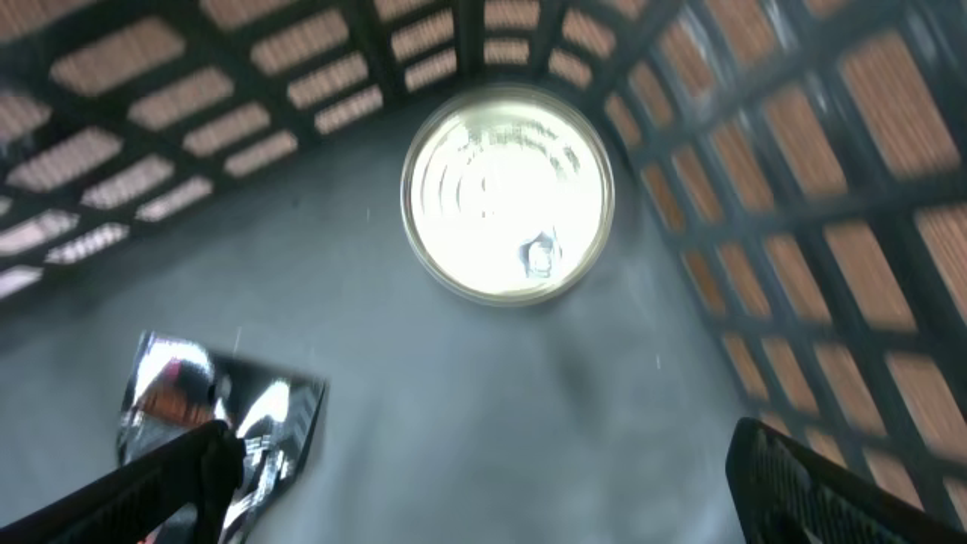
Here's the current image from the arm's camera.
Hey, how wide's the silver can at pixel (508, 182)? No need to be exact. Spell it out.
Three inches.

